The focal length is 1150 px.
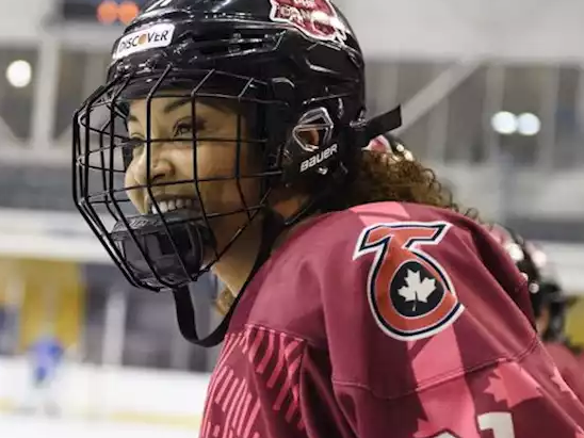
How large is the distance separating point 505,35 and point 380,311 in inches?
381

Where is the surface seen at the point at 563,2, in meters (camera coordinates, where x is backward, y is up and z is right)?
(-9.94, 1.79, 2.23)

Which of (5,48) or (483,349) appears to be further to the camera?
(5,48)

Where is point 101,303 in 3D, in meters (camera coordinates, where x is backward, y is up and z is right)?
(-7.84, -0.58, -1.31)

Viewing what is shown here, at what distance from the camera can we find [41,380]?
693cm

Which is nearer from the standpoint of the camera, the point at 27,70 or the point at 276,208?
the point at 276,208

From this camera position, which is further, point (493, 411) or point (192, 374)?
point (192, 374)

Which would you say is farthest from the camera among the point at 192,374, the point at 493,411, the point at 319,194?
the point at 192,374

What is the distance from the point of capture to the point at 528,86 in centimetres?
1010

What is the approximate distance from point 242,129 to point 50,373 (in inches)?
263

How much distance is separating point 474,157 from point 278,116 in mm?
9647

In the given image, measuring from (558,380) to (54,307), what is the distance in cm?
794

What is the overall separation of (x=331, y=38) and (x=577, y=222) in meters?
8.87

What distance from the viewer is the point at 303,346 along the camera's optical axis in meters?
0.62

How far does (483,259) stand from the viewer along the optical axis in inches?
26.0

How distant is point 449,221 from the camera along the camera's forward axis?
0.65 metres

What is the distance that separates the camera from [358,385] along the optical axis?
59 centimetres

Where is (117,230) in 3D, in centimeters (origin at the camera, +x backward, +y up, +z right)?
(-80, -1, -12)

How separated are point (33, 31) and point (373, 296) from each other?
995 cm

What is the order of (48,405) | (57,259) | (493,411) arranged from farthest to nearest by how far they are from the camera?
(57,259)
(48,405)
(493,411)

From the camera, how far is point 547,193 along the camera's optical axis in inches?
387

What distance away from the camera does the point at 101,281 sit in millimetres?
8009

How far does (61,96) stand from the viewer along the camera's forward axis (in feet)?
32.8
